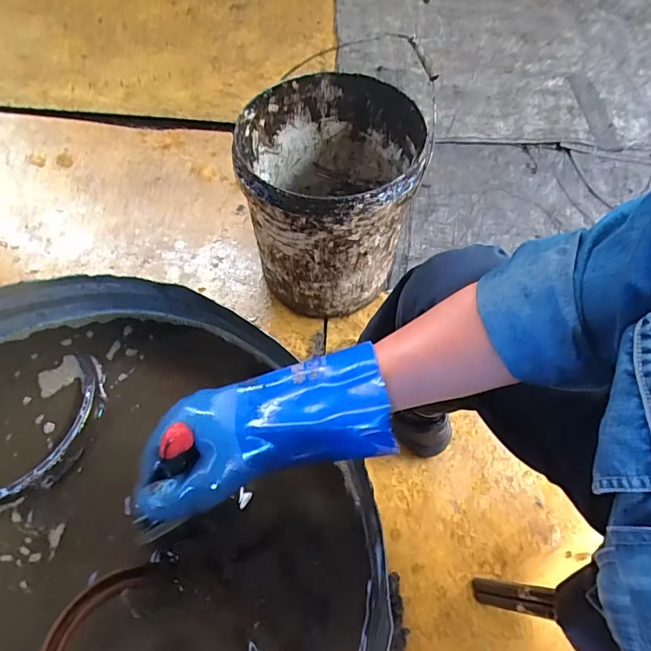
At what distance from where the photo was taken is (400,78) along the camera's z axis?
1059 millimetres

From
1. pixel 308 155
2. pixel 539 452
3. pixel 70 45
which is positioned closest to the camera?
pixel 539 452

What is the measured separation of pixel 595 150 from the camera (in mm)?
1058

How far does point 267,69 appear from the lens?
3.697ft

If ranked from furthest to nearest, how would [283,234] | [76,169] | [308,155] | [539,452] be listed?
1. [76,169]
2. [308,155]
3. [283,234]
4. [539,452]

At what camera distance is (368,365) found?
34.3 cm

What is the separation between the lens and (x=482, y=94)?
1.052 metres

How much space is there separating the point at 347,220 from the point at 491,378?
0.349 metres

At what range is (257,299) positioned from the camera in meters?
0.887

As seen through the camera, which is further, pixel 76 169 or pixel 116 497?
pixel 76 169

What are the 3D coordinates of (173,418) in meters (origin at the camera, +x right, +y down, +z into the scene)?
(-0.119, 0.073, 0.353)

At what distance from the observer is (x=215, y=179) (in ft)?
3.405

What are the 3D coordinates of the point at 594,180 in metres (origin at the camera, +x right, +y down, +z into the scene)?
(0.615, -0.330, 1.025)

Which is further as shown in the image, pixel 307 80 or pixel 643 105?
pixel 643 105

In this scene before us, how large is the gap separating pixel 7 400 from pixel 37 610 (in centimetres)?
22.0

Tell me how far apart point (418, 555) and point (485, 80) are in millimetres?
1032

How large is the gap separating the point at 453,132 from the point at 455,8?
0.316 meters

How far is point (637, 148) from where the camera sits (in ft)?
3.566

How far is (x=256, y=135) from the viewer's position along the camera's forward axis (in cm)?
74.1

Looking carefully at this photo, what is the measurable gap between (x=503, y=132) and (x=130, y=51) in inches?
40.54

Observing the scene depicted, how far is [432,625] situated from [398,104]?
2.608ft

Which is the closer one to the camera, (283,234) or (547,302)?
(547,302)

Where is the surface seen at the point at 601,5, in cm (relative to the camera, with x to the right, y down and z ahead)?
(79.8, -92.5, 129.9)
